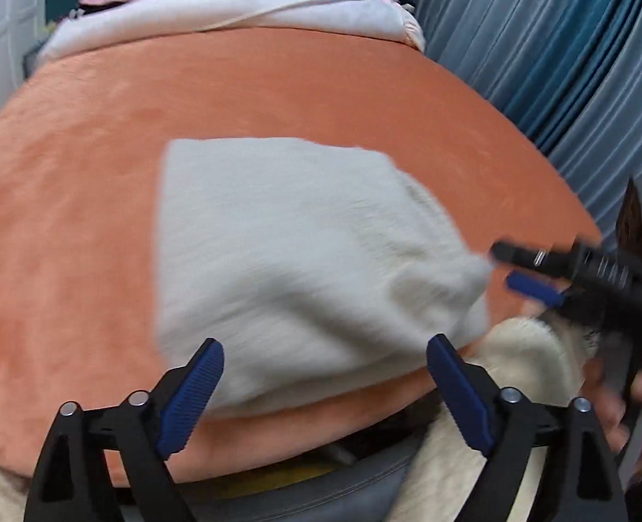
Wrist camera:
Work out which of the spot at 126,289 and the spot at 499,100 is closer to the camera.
the spot at 126,289
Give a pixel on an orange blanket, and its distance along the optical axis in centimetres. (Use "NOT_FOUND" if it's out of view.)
94,153, 25.8 cm
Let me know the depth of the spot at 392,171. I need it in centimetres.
25.7 cm
